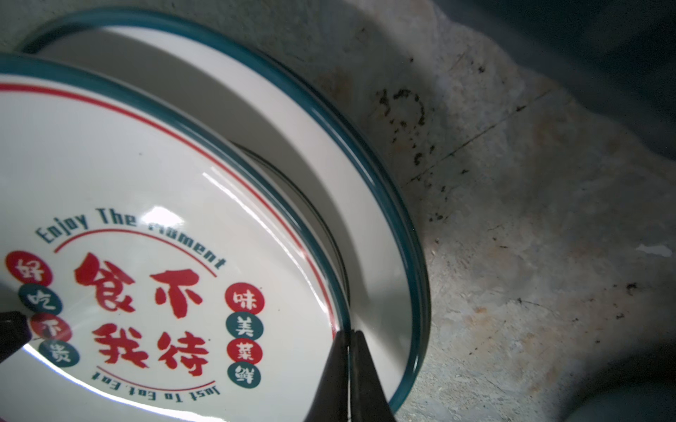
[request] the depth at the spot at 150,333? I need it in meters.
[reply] 0.114 meters
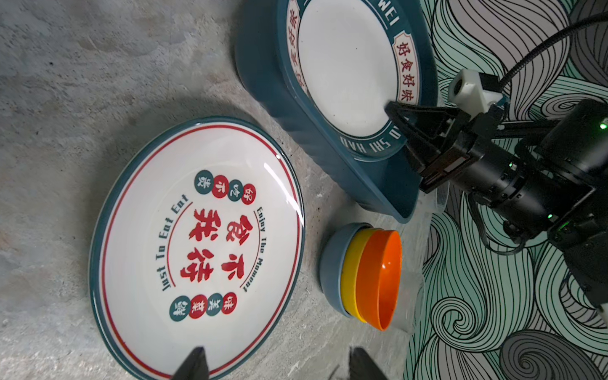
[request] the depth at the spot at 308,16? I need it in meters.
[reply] 0.289 meters
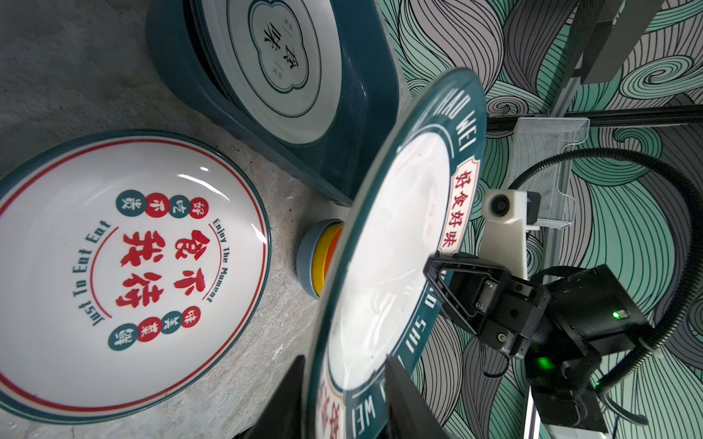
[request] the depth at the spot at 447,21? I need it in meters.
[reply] 0.532 meters
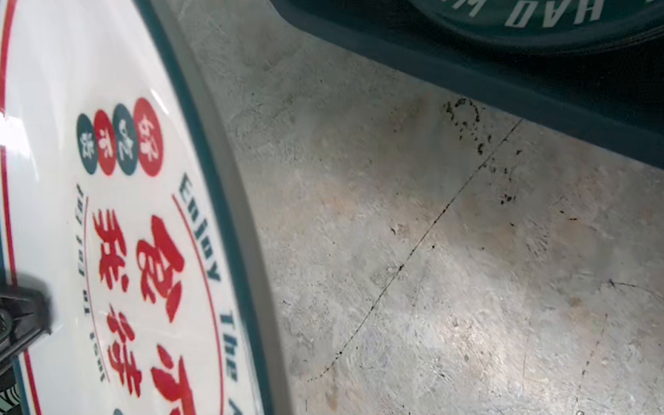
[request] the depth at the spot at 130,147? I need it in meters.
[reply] 0.131 meters
